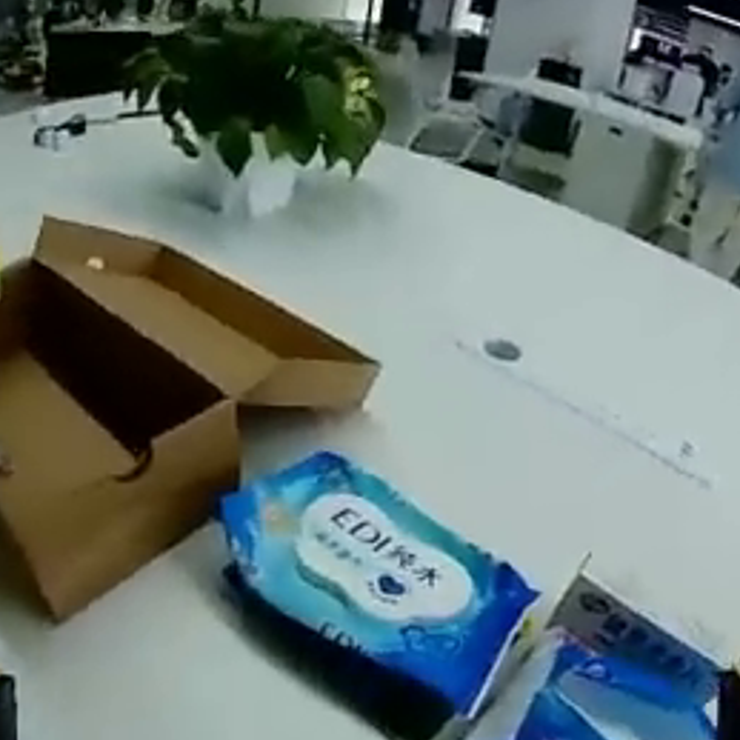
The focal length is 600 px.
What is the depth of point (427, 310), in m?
0.654
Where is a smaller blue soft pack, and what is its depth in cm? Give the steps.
Pixel: (335, 550)
Opposite edges: (234, 491), (506, 649)
Size in pixels = sqrt((506 - 234)^2 + (649 - 491)^2) = 315 px
Physical size: about 17.5 cm
Distance from the camera = focal length * physical size / size in pixels = 600 * 17.5 / 315 = 33.3 cm
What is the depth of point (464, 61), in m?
5.221
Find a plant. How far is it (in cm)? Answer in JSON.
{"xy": [290, 84], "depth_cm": 67.5}
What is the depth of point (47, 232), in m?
0.478
